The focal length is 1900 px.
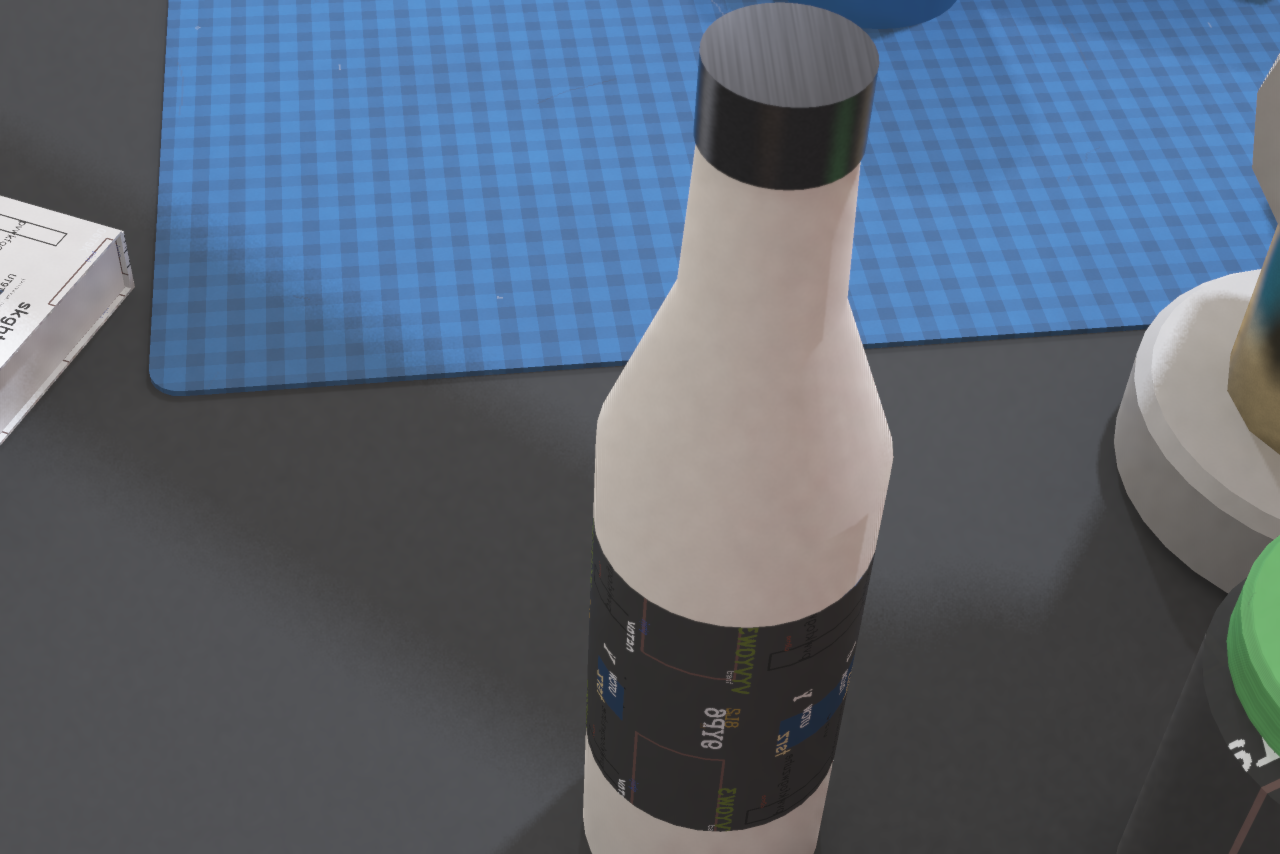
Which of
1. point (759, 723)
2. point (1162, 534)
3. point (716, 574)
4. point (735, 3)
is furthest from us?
point (735, 3)

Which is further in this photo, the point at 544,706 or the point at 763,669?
the point at 544,706

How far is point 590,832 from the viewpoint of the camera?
1.538 ft

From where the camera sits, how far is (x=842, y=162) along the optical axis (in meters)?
0.32

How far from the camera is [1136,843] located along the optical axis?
44.5 centimetres

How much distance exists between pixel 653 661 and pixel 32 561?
0.22 m

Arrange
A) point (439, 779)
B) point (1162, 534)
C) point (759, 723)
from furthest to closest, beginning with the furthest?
point (1162, 534) → point (439, 779) → point (759, 723)

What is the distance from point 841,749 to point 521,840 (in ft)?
0.29

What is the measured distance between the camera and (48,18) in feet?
2.33

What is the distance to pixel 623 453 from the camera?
0.37 m

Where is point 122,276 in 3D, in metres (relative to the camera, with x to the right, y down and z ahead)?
(-0.165, -0.048, 0.605)

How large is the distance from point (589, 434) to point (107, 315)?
0.523 ft

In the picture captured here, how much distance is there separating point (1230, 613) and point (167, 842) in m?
0.26

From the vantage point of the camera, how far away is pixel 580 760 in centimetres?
49.2

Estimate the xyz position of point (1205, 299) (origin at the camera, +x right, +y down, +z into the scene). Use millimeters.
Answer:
(171, -39, 574)

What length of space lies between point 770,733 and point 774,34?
158 mm

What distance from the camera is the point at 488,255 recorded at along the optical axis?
24.59 inches

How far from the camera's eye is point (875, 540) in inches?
15.29

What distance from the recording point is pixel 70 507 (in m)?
0.54

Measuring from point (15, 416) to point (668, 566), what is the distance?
276mm

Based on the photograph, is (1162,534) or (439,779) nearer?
(439,779)

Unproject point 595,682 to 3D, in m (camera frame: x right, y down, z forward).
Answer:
(-0.010, 0.057, 0.425)
